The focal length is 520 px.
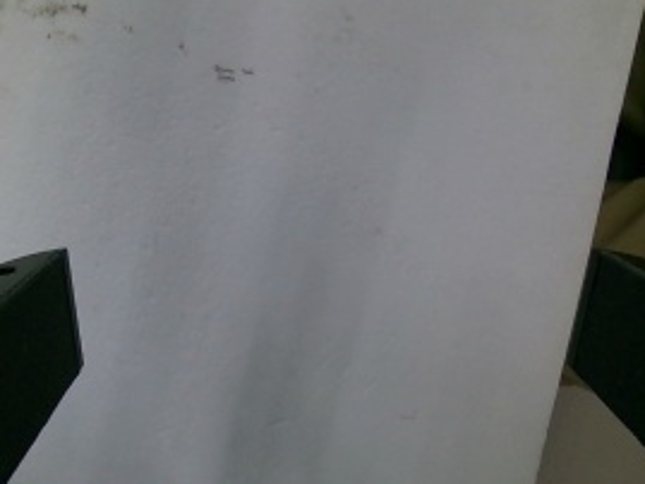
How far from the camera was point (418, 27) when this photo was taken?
0.218 metres

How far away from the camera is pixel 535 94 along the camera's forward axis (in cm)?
22.2

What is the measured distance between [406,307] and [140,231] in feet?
0.388

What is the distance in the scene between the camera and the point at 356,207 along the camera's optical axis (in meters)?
0.221

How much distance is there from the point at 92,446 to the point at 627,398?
213 mm

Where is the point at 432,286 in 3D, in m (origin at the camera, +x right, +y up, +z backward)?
(0.046, -0.019, -0.225)

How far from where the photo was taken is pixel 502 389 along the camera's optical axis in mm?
230

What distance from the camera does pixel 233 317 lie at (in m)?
0.221

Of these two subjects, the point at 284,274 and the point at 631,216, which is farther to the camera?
the point at 631,216

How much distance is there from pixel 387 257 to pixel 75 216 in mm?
134

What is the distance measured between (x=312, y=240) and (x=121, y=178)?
85mm

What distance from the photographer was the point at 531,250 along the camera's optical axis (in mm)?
227

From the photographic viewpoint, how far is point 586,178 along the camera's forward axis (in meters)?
0.226

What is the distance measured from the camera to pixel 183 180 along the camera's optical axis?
216mm

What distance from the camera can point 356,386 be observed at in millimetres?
226

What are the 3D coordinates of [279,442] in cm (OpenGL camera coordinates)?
(-1.9, -8.8, -22.6)

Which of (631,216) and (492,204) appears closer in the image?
(492,204)

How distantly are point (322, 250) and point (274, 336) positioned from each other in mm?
43

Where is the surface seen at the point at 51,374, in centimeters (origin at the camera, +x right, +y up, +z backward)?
(-4.6, -2.2, -8.3)

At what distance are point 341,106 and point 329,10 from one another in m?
0.039
